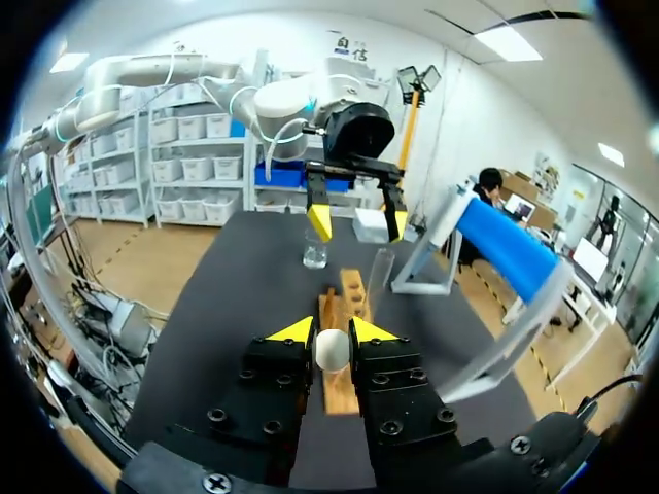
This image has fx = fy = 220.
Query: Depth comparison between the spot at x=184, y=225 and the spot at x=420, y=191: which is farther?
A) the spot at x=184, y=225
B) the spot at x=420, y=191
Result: B
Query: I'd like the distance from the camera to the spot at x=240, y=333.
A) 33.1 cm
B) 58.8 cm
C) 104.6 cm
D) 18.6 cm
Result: A
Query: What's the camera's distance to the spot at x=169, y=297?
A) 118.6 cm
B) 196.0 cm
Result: A
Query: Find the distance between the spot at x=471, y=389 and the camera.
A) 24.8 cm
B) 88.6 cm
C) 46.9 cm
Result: A
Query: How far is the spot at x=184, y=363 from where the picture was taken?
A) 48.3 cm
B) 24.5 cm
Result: B
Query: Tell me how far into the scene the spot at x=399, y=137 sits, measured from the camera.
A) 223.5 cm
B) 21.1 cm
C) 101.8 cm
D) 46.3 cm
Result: A
